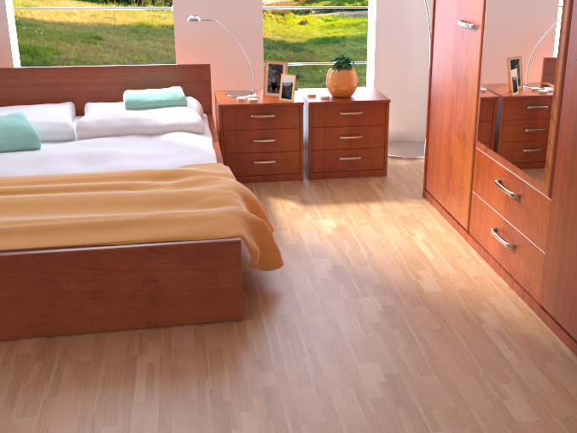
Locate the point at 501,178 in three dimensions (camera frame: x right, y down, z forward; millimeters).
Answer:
(815, -147, 2849)

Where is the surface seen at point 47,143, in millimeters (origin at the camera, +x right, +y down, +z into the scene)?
(-1146, -351, 3689)

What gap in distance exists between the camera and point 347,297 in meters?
2.75

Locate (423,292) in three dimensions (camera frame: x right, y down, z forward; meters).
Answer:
(0.50, 0.28, 2.78)

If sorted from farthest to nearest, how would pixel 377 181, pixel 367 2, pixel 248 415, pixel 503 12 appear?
1. pixel 367 2
2. pixel 377 181
3. pixel 503 12
4. pixel 248 415

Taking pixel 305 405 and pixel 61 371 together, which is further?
pixel 61 371

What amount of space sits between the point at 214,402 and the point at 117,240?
653mm

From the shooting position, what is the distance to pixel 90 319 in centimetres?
252

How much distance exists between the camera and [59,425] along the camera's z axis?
2072 mm

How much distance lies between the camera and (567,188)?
2.33 meters

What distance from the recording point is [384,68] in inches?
183

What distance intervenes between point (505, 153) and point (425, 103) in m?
2.05

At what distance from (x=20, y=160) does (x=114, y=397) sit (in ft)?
4.92

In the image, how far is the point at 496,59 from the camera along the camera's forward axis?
280 cm

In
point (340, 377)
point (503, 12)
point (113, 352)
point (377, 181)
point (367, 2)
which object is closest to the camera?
point (340, 377)

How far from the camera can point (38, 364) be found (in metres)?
2.37

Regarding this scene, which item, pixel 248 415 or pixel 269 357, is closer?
pixel 248 415

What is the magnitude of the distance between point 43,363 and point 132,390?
340 mm

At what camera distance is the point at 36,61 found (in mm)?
6283

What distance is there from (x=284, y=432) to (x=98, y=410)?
1.73 feet

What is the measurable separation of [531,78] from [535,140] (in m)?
0.21

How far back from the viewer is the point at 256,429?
2.03 metres
